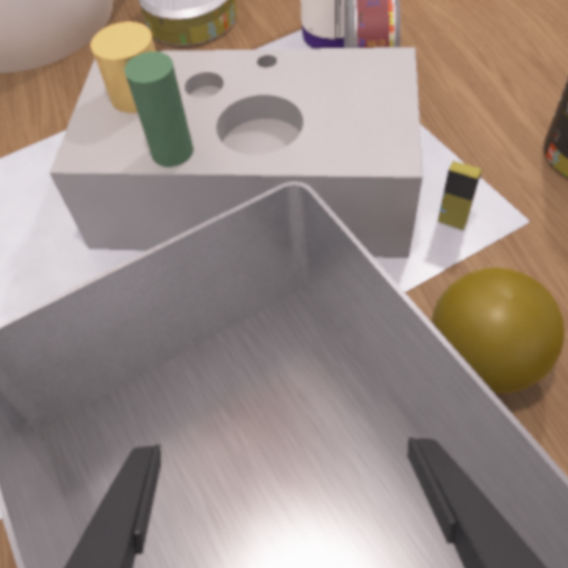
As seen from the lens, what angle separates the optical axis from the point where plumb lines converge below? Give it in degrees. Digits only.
34
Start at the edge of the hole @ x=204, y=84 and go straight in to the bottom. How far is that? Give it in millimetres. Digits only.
12
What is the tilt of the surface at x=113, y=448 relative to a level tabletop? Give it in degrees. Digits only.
0
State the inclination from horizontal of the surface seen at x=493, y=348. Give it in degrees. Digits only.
48
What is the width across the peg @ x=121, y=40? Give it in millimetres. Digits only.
36
